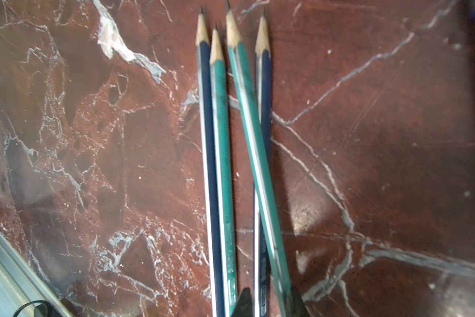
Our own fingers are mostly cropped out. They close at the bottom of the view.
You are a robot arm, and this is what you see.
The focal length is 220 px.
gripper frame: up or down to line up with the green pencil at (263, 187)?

up

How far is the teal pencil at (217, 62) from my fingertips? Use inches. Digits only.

4.0

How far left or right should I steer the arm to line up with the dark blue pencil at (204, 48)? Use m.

left 0.031

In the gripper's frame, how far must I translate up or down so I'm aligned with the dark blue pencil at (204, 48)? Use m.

up 0.090

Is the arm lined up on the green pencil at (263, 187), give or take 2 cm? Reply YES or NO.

NO

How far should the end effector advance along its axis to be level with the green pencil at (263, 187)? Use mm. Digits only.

20

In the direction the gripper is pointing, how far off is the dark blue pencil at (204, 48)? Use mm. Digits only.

56

